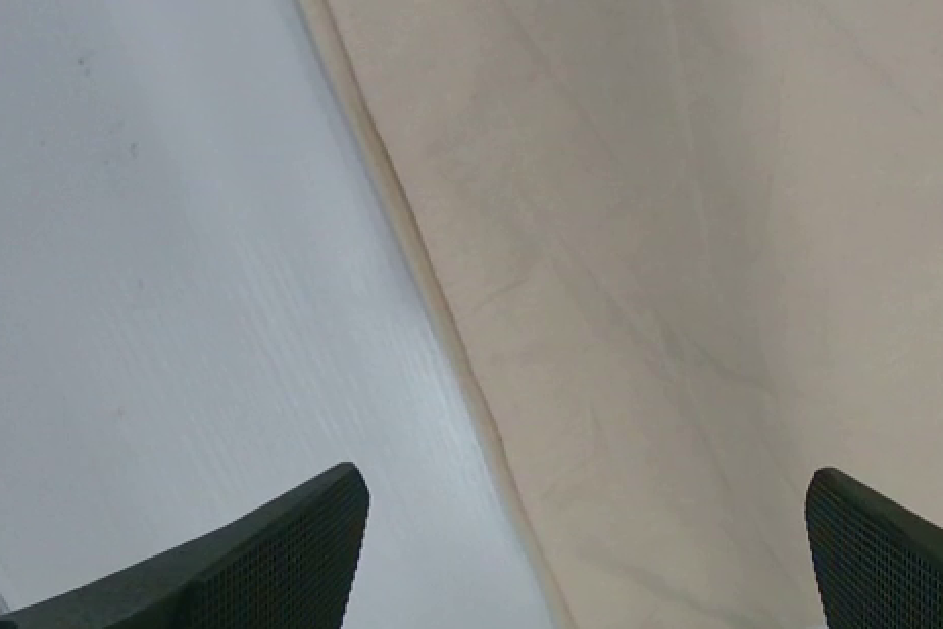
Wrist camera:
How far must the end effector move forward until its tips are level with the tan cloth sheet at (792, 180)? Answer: 177 millimeters
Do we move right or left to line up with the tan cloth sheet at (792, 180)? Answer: Right
